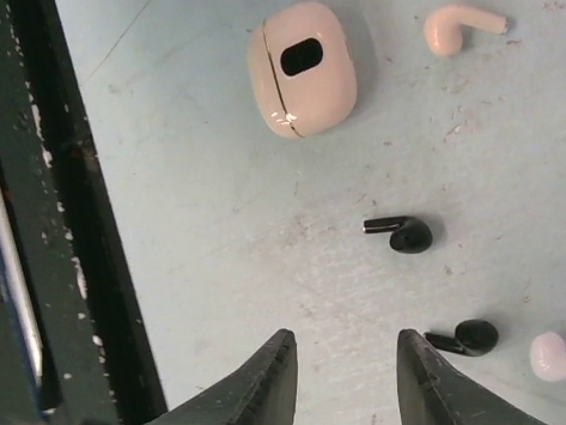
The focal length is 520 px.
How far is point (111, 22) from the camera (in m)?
0.277
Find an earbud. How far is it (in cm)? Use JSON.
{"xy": [559, 364], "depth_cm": 19.0}
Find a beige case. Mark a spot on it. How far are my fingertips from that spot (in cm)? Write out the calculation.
Where the fingertips would meet: pixel (344, 340), depth ≈ 14.9 cm
Beige case: pixel (309, 98), depth ≈ 21.2 cm
Ahead = object depth − fingertip depth = 21.2 − 14.9 = 6.3 cm
Right of the fingertips ≈ -1.5 cm
Down from the fingertips ≈ -9.2 cm
Distance = √(ahead² + right² + down²) = √(6.3² + (-1.5)² + (-9.2)²) = 11.3 cm
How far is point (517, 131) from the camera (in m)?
0.203
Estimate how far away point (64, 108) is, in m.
0.298
